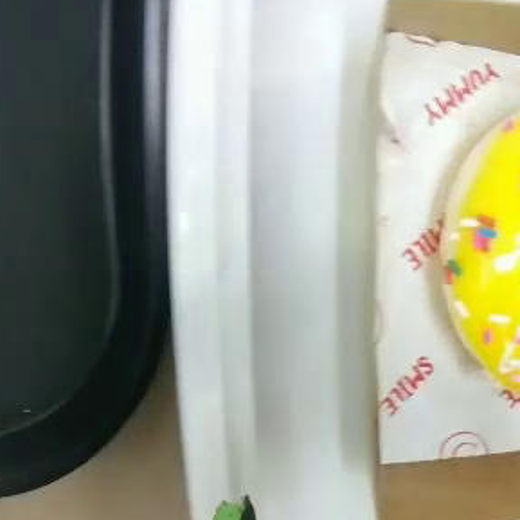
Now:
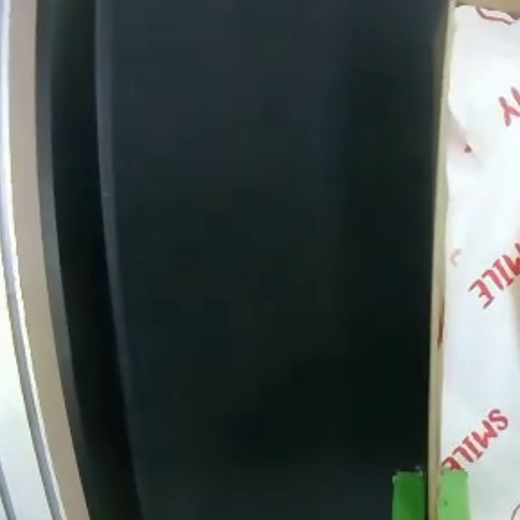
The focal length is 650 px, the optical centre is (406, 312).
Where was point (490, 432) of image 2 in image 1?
moved
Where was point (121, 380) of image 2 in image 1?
out of view
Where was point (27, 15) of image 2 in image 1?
out of view
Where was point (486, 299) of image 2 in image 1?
moved
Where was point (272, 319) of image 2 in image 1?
out of view
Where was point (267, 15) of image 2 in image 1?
out of view
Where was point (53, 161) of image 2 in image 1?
out of view
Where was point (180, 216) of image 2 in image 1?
out of view
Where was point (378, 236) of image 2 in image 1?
out of view
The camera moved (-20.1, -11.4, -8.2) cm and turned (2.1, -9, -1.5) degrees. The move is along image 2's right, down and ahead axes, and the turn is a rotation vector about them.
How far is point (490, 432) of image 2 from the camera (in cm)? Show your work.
In image 1: it moved, so can't triangulate
Depth by eye ≈ 16.0 cm
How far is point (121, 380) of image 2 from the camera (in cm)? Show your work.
In image 1: out of view, so can't triangulate
Depth by eye ≈ 17.9 cm
